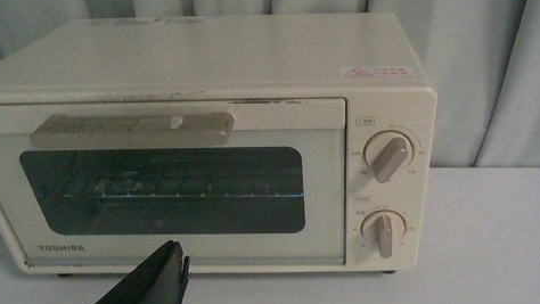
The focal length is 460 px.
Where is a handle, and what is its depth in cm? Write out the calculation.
Position in the image: (63, 131)
Opposite edges: (32, 133), (231, 129)
Size in the image = √((231 − 32)² + (133 − 129)²) = 199 px
Physical size ≈ 13.2 cm
Depth = focal length × physical size ÷ size in the image = 460 × 13.2 ÷ 199 = 30.5 cm
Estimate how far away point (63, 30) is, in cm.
44.4
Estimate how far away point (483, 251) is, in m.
0.45
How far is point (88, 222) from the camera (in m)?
0.37
